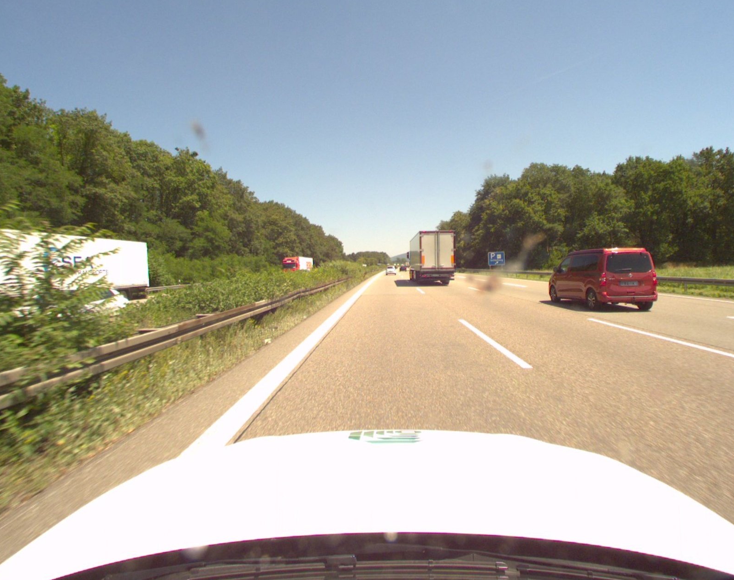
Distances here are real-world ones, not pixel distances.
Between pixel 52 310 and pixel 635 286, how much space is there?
13.5m

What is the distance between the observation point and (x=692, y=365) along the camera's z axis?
6403mm

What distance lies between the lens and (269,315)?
39.1 feet

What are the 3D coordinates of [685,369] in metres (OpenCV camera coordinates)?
(4.47, 1.08, 6.22)

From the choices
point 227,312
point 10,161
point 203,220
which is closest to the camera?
point 227,312

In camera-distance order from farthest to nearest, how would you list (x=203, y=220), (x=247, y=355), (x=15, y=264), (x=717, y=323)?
1. (x=203, y=220)
2. (x=717, y=323)
3. (x=247, y=355)
4. (x=15, y=264)

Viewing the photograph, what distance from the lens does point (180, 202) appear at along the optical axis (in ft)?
244

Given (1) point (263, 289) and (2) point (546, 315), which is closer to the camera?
(1) point (263, 289)

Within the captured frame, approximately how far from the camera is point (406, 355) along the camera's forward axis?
7.74m

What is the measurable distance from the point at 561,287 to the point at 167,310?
13693 millimetres

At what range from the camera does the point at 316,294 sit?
2019 centimetres

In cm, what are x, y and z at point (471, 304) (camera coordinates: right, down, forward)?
(404, 51, 1709)

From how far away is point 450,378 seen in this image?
6055 millimetres

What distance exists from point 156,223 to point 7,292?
79011 millimetres

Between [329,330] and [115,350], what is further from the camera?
[329,330]

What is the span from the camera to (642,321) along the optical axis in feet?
37.0

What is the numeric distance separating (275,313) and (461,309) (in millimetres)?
6604

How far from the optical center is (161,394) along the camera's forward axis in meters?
5.29

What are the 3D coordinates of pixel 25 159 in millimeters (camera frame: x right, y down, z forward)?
(-34251, -12994, 45134)

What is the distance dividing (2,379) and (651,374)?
280 inches

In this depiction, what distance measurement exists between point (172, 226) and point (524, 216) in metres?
57.0

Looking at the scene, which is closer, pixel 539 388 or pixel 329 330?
pixel 539 388

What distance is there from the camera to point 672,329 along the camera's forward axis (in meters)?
9.76
